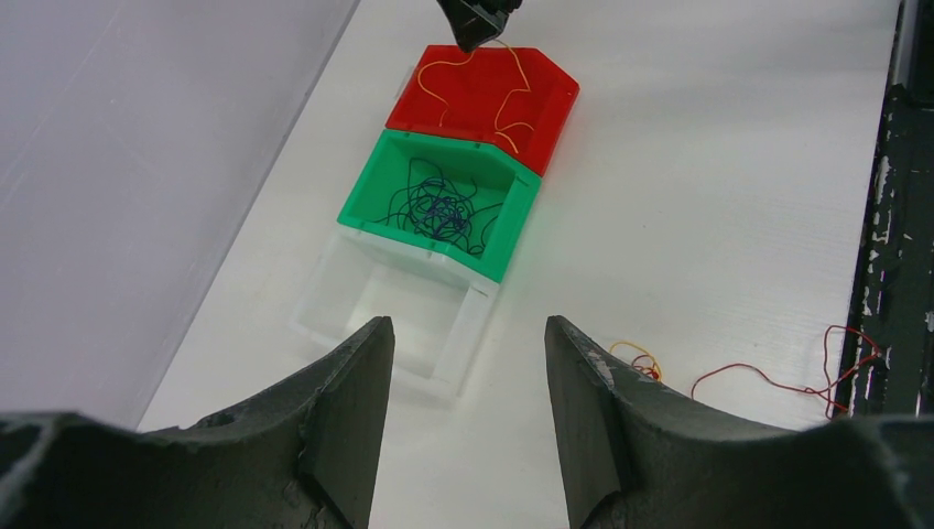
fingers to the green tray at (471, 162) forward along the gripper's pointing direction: 32.1 centimeters.
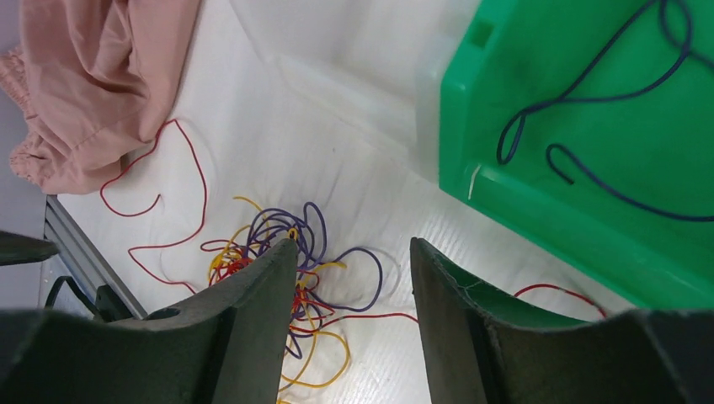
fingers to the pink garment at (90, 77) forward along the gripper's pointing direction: 22.2 centimeters.
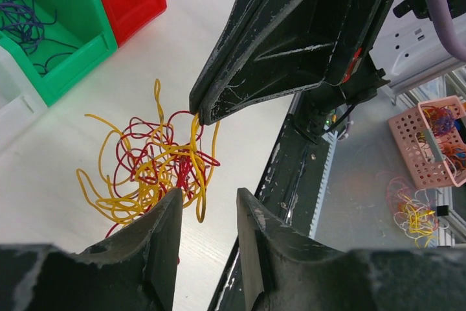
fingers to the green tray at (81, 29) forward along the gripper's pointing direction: 26.2 centimeters.
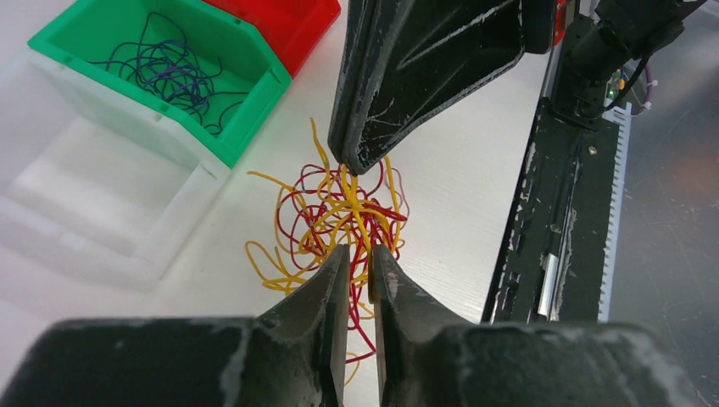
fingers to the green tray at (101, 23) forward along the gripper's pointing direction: 26.7 centimeters.
